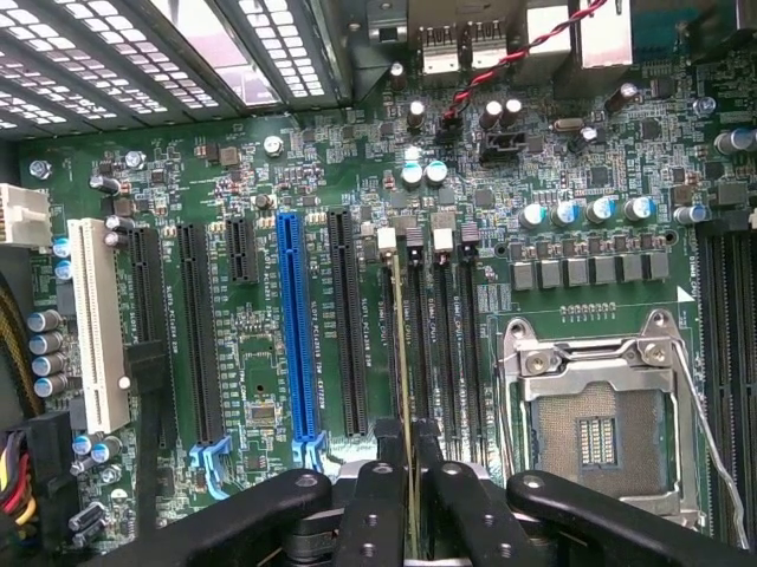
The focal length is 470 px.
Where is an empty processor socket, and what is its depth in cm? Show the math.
Location: (597, 431)
Opposite edges: (509, 422), (691, 413)
Span in the image = √((691 − 509)² + (422 − 413)²) = 182 px
Actual span ≈ 7.2 cm
Distance from the camera = focal length × actual span ÷ span in the image = 470 × 7.2 ÷ 182 = 18.6 cm
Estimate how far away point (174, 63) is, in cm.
14.2
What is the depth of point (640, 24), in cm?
17.1
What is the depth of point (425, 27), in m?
0.168
